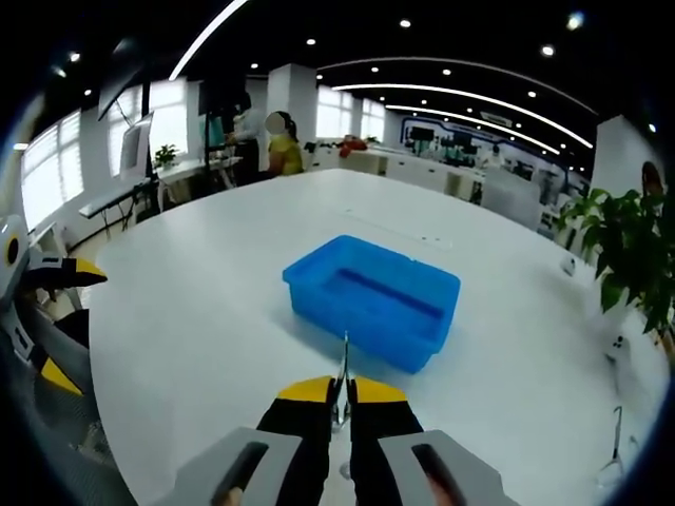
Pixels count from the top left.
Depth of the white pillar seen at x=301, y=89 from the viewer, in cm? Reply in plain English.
The white pillar seen at x=301, y=89 sits 301.7 centimetres from the camera.

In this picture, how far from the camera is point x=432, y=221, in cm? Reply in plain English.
Point x=432, y=221 sits 54.3 centimetres from the camera.

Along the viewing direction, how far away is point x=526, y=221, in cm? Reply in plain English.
In camera coordinates, point x=526, y=221 has a depth of 112.3 centimetres.

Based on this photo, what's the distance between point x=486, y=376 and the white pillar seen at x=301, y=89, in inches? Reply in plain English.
The direct distance between point x=486, y=376 and the white pillar seen at x=301, y=89 works out to 176.9 inches.

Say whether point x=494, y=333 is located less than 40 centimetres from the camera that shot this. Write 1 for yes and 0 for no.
1

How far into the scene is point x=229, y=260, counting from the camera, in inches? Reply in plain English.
Point x=229, y=260 lies at roughly 12.9 inches from the camera.

